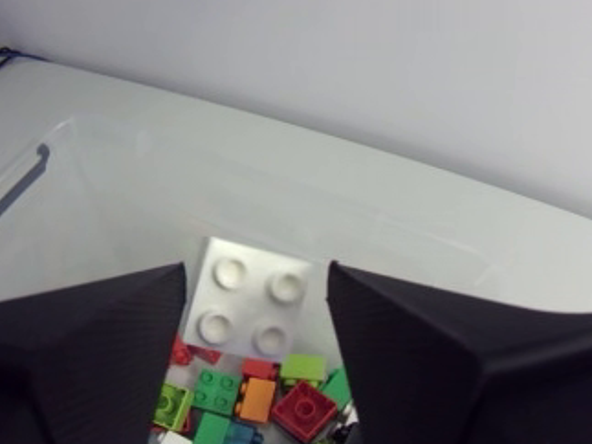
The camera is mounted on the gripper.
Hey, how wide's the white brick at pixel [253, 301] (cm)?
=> Approximately 3.3 centimeters.
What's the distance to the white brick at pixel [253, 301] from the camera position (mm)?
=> Approximately 122 millimeters.
